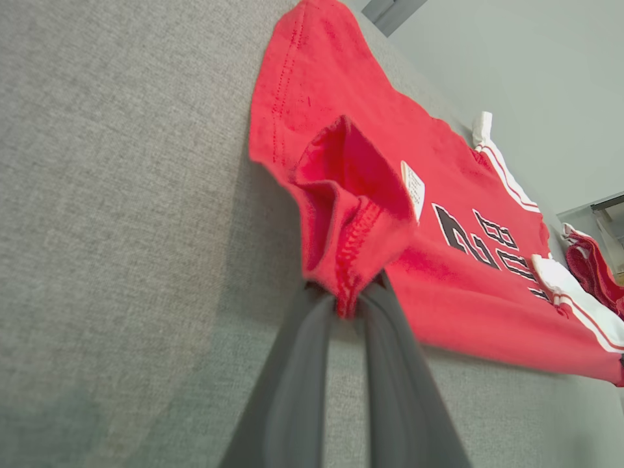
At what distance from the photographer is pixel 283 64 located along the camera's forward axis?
0.190 m

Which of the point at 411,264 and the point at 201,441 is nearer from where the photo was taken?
the point at 201,441

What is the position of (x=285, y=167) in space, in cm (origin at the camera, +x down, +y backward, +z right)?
(-3.4, -16.1, -1.3)

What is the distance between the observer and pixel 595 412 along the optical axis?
36.2 cm

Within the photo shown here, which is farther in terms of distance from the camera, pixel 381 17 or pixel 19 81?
pixel 381 17

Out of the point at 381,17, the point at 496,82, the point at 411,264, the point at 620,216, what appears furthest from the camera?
the point at 620,216

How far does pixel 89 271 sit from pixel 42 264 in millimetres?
13

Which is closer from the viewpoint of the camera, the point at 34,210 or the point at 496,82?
the point at 34,210

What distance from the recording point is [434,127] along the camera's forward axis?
290 mm

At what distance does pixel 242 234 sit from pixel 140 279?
44 mm

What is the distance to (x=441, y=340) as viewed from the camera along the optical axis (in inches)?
7.19

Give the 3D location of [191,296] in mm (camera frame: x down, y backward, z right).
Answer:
(24, -126, -46)

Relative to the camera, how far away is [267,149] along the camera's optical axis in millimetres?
161

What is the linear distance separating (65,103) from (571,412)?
484mm

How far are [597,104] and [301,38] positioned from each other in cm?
87.4

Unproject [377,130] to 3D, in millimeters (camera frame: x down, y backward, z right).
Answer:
(-76, -226, 48)

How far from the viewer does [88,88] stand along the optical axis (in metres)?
0.124

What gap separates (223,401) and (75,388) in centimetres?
4.9

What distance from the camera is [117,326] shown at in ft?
0.363

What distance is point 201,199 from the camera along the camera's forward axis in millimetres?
138

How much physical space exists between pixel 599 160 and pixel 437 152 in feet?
3.077

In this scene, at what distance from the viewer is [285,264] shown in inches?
6.05

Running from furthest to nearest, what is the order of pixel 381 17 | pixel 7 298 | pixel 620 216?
pixel 620 216 > pixel 381 17 > pixel 7 298
